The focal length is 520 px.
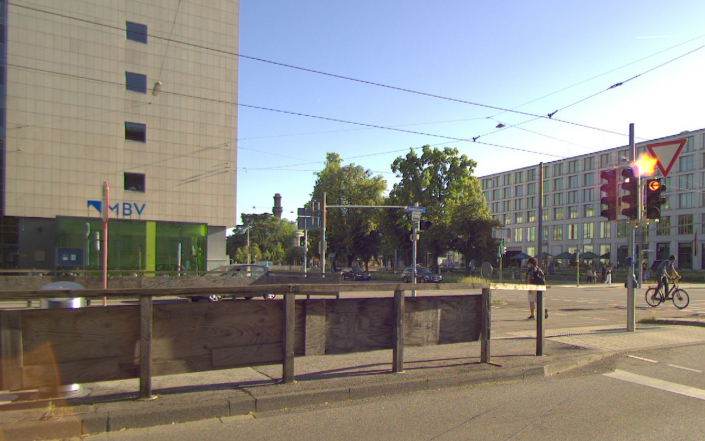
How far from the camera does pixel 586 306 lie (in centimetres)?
1673

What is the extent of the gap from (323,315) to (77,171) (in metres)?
34.9

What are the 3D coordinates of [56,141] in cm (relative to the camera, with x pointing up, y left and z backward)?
(478, 1889, -3563)

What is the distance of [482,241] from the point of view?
57.4 meters

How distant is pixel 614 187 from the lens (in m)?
11.0

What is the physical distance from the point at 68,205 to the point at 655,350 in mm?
36146

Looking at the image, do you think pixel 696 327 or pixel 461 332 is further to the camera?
pixel 696 327

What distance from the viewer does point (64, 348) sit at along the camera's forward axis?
489cm

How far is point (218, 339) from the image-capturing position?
5469 millimetres

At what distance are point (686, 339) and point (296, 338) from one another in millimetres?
7949

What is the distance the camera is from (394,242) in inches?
2846

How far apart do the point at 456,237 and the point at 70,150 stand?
39359mm

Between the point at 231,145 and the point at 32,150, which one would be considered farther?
the point at 231,145

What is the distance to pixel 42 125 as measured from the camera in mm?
35366

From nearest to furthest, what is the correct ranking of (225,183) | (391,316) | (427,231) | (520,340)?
(391,316), (520,340), (225,183), (427,231)

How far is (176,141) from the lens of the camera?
38.8 metres

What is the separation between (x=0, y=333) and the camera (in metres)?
4.70

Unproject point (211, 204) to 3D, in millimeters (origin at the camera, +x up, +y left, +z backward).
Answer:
(1035, 10271, -39485)

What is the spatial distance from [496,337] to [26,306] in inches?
281

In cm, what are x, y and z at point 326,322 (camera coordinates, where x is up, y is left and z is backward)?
(-113, 30, -602)

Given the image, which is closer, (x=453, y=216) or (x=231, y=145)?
(x=231, y=145)

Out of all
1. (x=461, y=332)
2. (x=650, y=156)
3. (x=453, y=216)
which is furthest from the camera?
(x=453, y=216)

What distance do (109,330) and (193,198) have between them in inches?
1386
